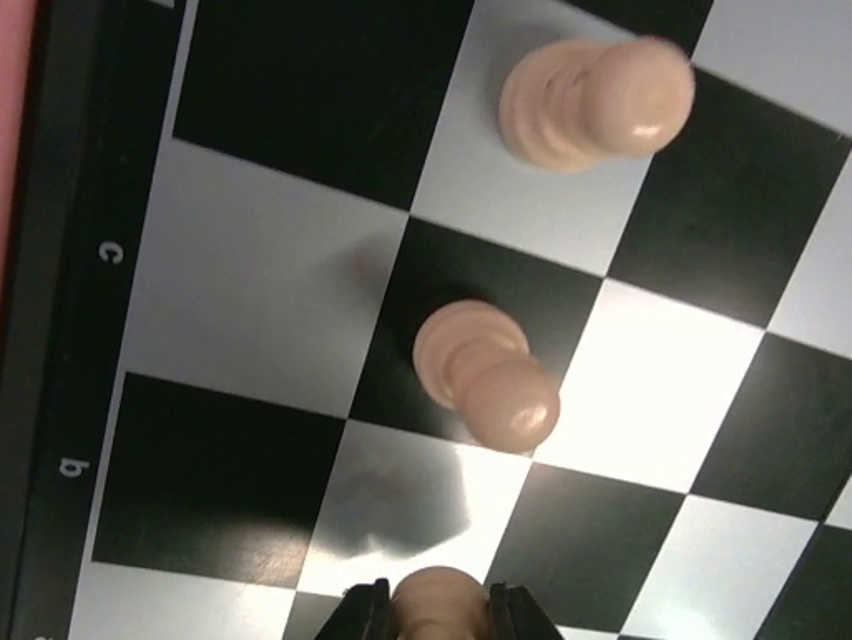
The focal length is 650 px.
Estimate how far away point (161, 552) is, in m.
0.100
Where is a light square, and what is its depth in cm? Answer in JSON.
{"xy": [658, 369], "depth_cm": 10.6}
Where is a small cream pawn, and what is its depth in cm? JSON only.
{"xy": [472, 361], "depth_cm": 8.0}
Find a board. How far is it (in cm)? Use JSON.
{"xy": [738, 521], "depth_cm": 12.1}
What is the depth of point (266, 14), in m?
0.078
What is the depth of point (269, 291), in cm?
8.9
